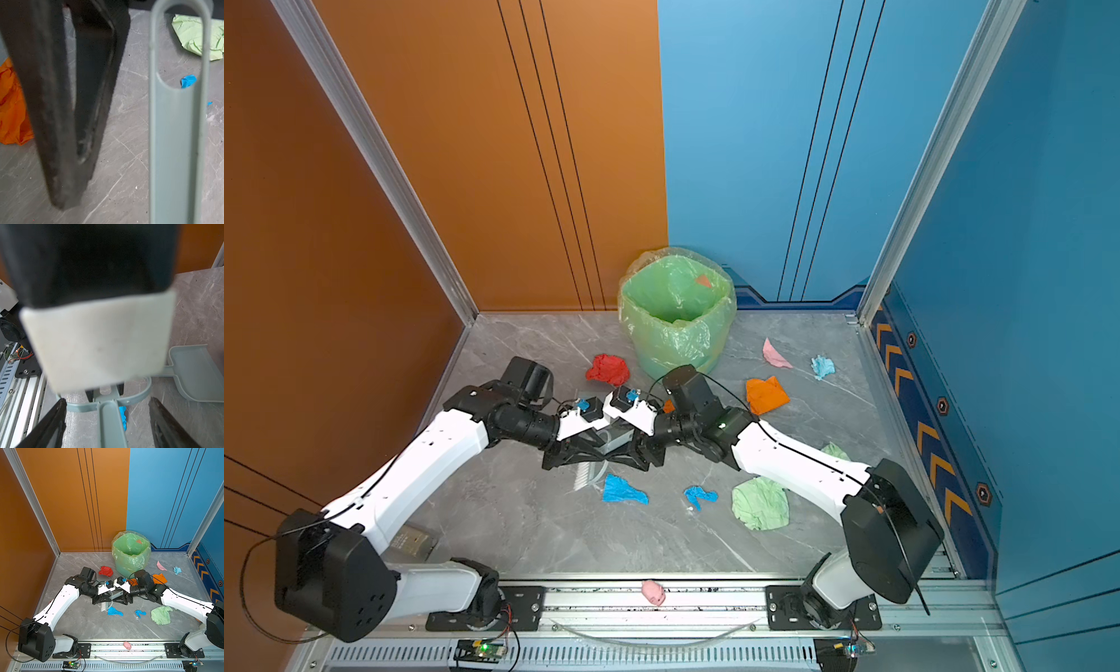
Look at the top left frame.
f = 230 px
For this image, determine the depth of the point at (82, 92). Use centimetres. roughly 9.0 centimetres
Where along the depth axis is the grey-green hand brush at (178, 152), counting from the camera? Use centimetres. roughly 7.5 centimetres
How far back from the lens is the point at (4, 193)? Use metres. roughly 0.289 metres
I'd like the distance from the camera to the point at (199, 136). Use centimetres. roughly 7.1 centimetres
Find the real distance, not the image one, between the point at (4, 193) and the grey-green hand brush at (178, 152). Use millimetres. roughly 266 millimetres
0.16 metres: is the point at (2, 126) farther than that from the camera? yes
